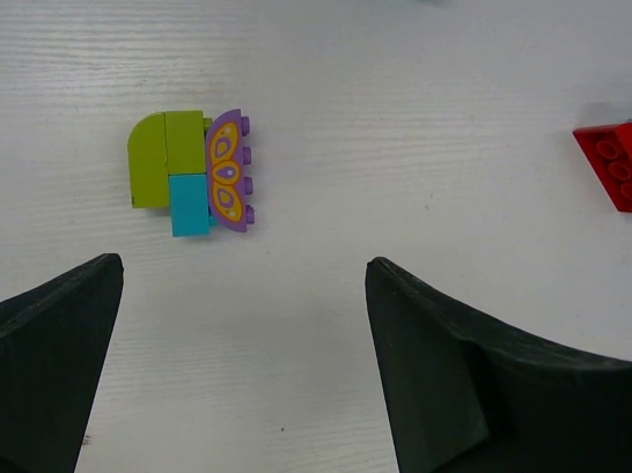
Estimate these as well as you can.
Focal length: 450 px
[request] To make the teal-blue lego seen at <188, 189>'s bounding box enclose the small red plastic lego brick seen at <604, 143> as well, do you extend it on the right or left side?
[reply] Right.
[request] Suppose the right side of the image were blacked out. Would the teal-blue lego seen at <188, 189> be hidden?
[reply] No.
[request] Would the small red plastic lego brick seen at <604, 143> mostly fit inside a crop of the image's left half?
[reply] No.
